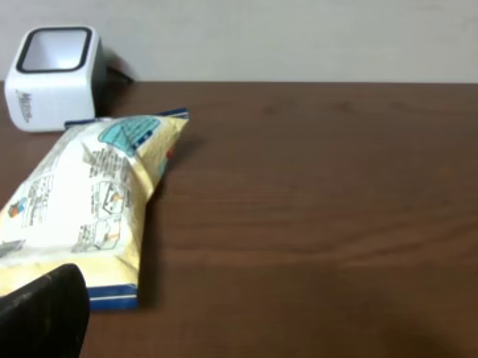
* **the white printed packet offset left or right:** 16.4 centimeters left
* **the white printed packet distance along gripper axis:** 18.0 centimeters
